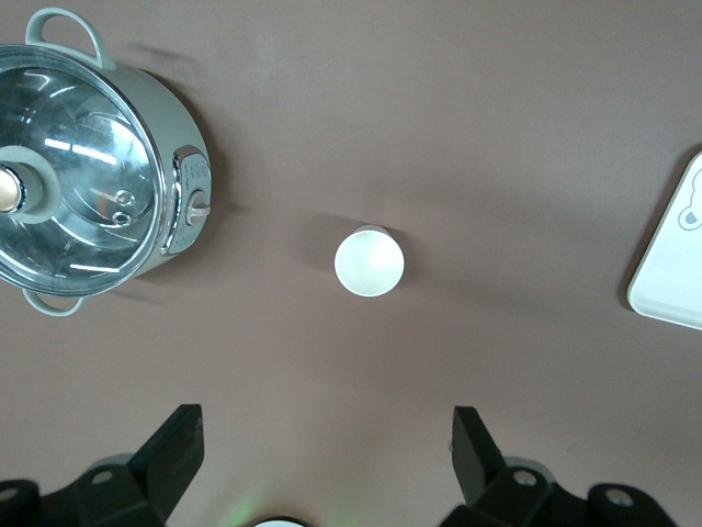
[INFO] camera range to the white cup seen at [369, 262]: 48.0 cm
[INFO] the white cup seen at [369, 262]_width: 7.6 cm
